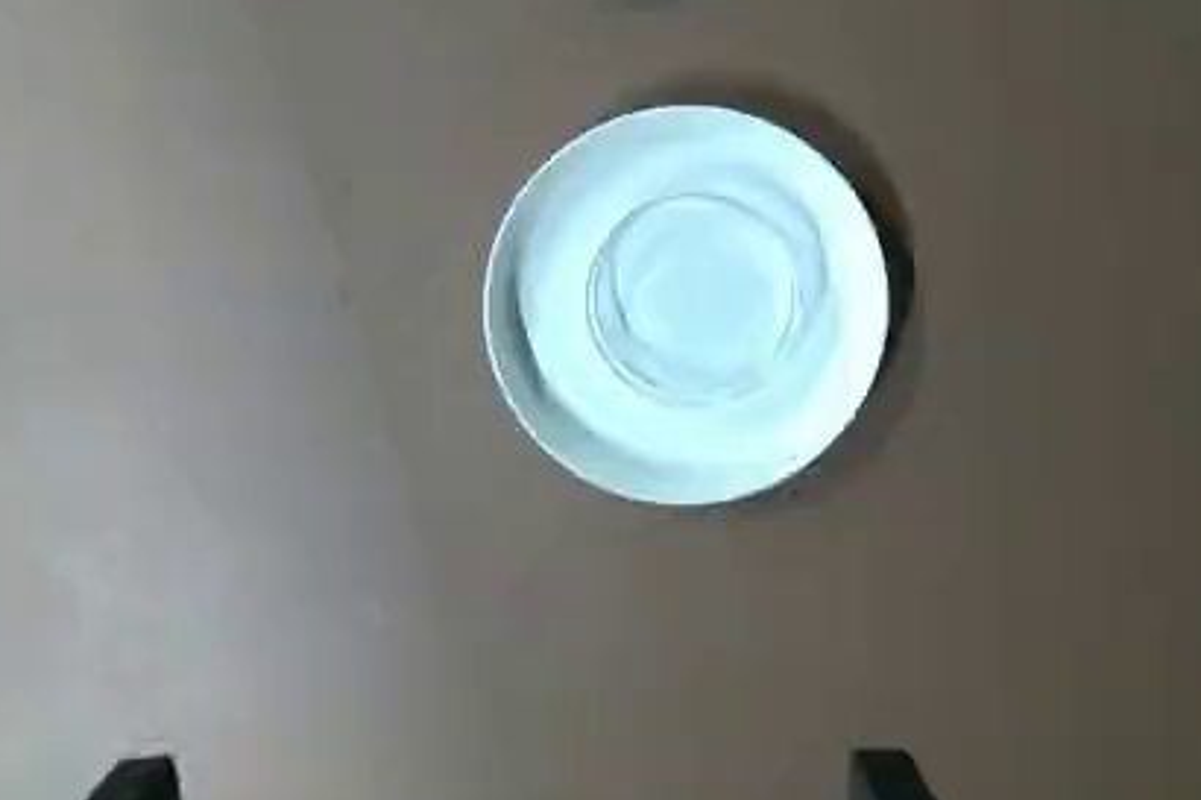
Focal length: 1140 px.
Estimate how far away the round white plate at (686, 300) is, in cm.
52.6
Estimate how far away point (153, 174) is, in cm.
54.0
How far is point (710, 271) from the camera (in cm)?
53.4
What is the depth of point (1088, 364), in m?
0.538
